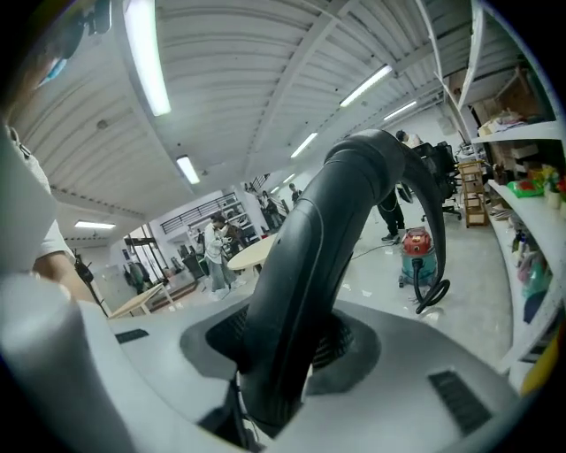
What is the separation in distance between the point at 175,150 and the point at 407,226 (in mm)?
4279

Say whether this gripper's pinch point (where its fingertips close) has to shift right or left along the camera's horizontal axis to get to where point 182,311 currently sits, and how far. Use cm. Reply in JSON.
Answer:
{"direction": "left", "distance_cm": 209.0}

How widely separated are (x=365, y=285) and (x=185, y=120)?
3.184 m

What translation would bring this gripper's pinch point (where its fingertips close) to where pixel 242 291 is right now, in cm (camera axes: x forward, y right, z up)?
(213.2, -69.9, -104.0)

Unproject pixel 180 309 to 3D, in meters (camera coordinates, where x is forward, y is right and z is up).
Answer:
(2.324, -2.270, -1.762)

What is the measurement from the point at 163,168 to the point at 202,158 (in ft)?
2.909

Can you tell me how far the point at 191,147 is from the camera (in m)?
2.014

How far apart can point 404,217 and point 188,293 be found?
5576 millimetres

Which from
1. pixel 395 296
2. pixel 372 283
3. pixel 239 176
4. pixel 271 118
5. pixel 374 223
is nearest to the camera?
pixel 395 296

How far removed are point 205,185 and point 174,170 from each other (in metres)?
1.834

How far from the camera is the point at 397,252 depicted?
136.6cm

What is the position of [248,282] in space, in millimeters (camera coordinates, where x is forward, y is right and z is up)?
(2498, -651, -1022)

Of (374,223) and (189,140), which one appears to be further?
(374,223)

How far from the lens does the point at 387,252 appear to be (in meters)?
1.480

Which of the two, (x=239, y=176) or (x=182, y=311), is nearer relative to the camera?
(x=182, y=311)

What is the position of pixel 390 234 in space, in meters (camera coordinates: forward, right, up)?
(1.688, 1.624, -0.062)

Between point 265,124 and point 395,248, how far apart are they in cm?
301.4

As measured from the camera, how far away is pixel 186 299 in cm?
281.0

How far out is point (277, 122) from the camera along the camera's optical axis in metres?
2.463

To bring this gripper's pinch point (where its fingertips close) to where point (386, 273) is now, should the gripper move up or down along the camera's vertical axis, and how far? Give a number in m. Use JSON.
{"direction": "down", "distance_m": 0.406}

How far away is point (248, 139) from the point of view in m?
2.672

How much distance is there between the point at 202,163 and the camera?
8.911 feet

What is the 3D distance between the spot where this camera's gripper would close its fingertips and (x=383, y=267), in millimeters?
1704

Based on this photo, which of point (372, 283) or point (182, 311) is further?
point (182, 311)

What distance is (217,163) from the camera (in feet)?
9.909

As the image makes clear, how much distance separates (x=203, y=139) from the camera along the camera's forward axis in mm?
1997

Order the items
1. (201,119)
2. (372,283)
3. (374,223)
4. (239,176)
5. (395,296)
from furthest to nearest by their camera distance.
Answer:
(239,176)
(374,223)
(201,119)
(372,283)
(395,296)
